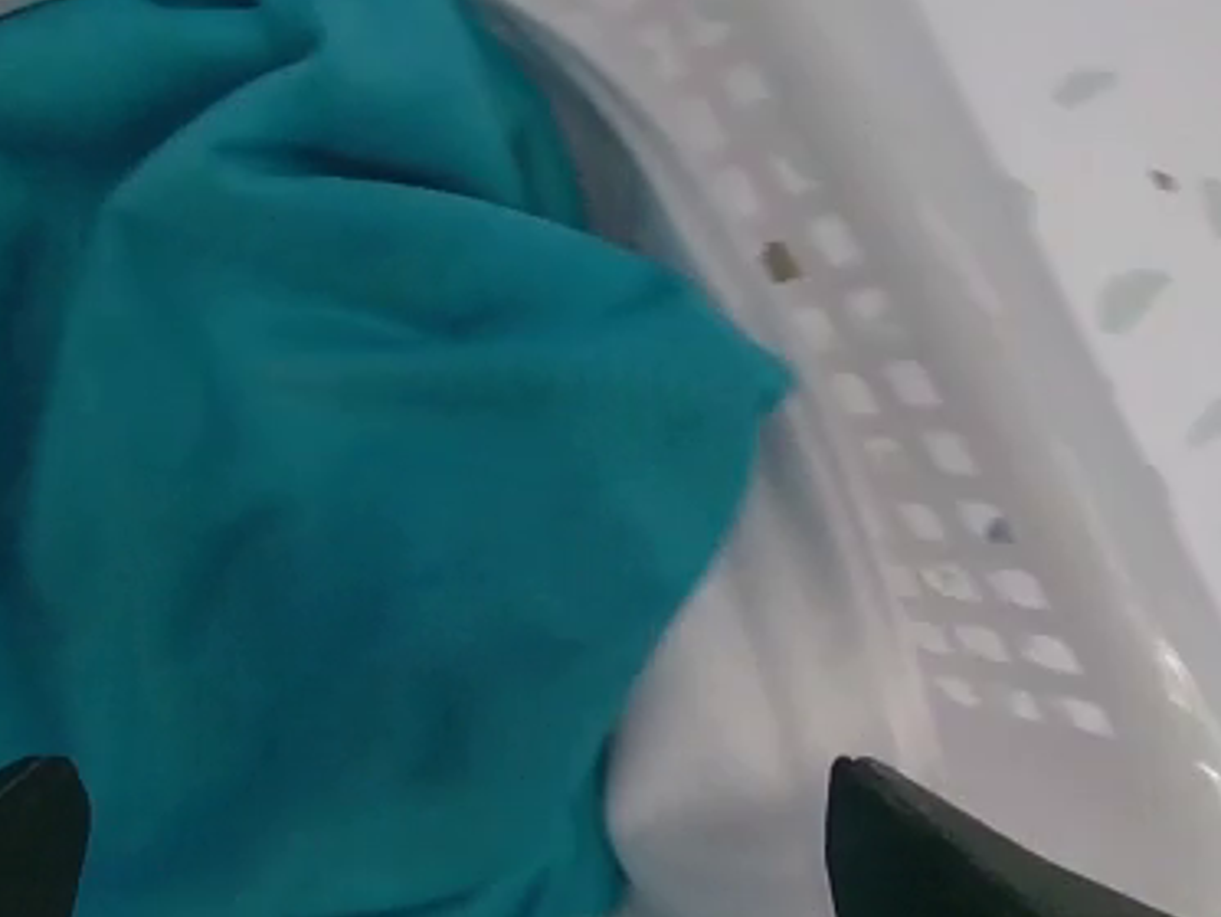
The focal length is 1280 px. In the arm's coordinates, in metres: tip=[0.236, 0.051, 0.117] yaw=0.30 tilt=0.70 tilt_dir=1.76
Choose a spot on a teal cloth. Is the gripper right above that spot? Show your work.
Teal cloth: pixel (139, 381)
Where the gripper would land: (434, 719)
Offset right in the picture ≈ -0.039 m
Offset up in the picture ≈ 0.047 m
Picture right, in the arm's axes = (cos(yaw), sin(yaw)) = (cos(0.30), sin(0.30)) = (0.955, 0.296)
Picture up, in the arm's axes = (-sin(yaw), cos(yaw)) = (-0.296, 0.955)
Move = offset right * picture right + offset up * picture up = -0.039 * (0.955, 0.296) + 0.047 * (-0.296, 0.955) = (-0.051, 0.033) m
Goal = tip + move = (0.236, 0.051) + (-0.051, 0.033) = (0.185, 0.084) m
Length of the move = sqrt((-0.051)^2 + 0.033^2) = 0.061 m
Lined up (within 0.02 m)? 0.061 >= 0.02, so no
